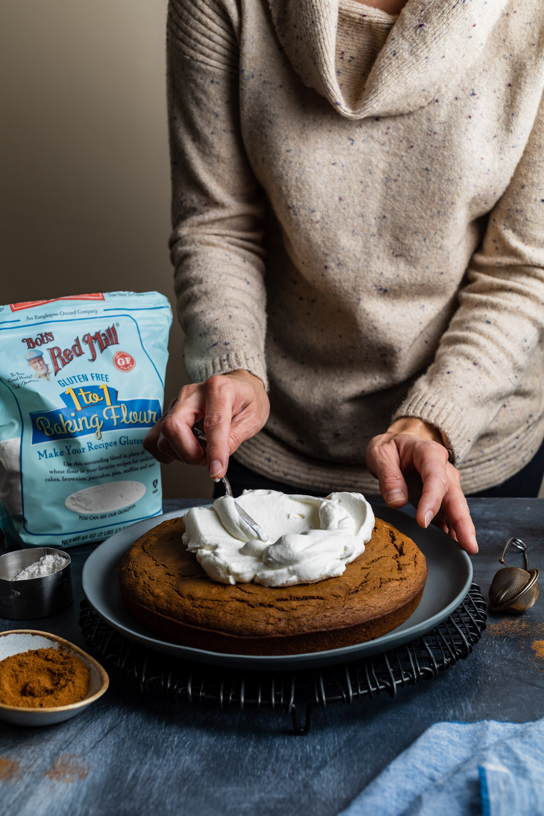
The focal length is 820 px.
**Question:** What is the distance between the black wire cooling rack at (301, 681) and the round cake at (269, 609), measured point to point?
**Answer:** 0.055 m.

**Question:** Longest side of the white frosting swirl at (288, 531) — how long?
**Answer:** 0.149 m.

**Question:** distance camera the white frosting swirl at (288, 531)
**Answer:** 0.668 m.

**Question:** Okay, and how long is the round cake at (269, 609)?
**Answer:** 0.215 m.

